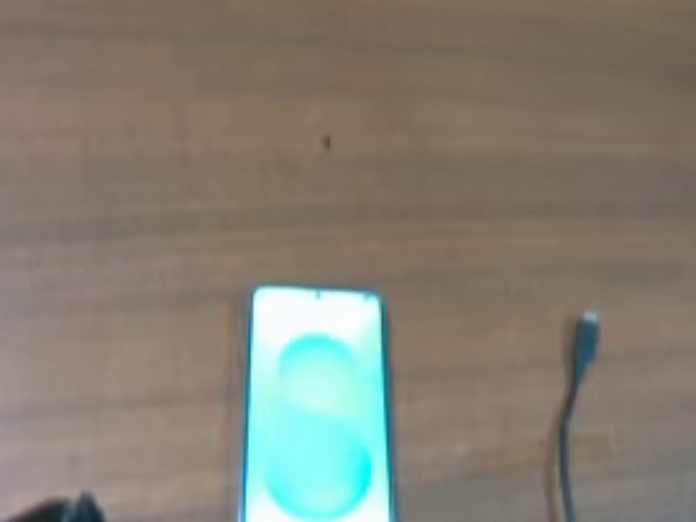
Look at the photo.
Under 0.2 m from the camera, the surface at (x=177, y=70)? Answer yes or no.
no
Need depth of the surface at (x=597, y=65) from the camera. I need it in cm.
About 59.4 cm.
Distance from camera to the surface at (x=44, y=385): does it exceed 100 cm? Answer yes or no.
no
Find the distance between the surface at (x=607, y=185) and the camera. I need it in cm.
I'd estimate 53.4 cm.
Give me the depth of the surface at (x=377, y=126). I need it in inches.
The depth is 20.6 in.
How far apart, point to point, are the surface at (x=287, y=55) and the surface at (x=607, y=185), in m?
My estimate is 0.224 m.
